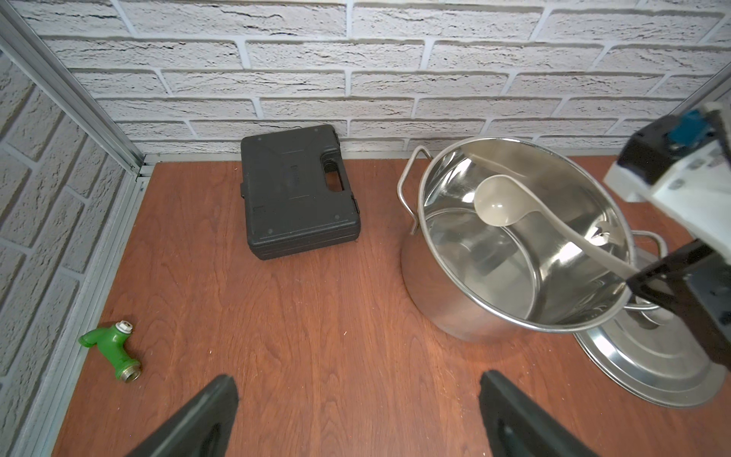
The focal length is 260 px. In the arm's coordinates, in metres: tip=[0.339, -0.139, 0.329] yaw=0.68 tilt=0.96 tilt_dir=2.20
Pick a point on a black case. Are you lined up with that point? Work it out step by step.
Black case: pixel (296, 190)
Spot straight below the gripper: (342, 379)
Offset right in the image ≈ -0.090 m
Offset up in the image ≈ 0.273 m
Image right, in the arm's axes = (cos(yaw), sin(yaw)) = (cos(0.68), sin(0.68)) = (0.778, 0.629)
Image up, in the arm's axes = (-sin(yaw), cos(yaw)) = (-0.629, 0.778)
Move = offset right × image right + offset up × image up = -0.090 × (0.778, 0.629) + 0.273 × (-0.629, 0.778) = (-0.242, 0.156) m
New position = tip + move = (0.339, -0.139) + (-0.242, 0.156) = (0.097, 0.017) m
Length of the move = √((-0.242)² + 0.156²) = 0.288 m
Lined up (within 0.02 m)? 0.288 ≥ 0.02, so no
